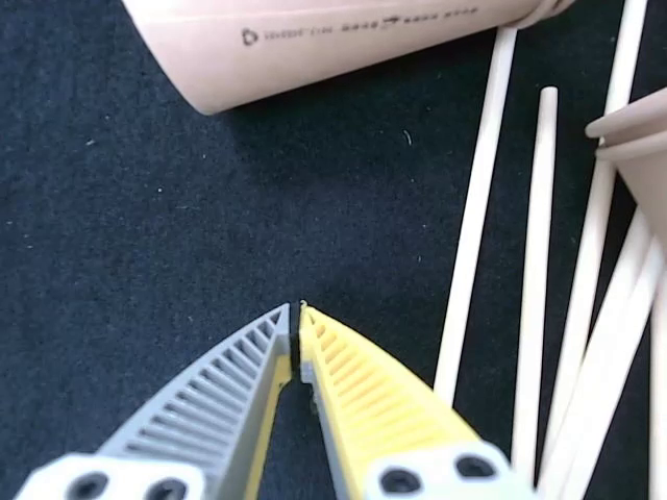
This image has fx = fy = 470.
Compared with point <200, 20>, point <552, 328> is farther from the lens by four centimetres.
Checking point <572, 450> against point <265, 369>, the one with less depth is point <265, 369>.
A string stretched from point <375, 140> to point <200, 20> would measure six centimetres.
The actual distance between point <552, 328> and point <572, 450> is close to three centimetres.
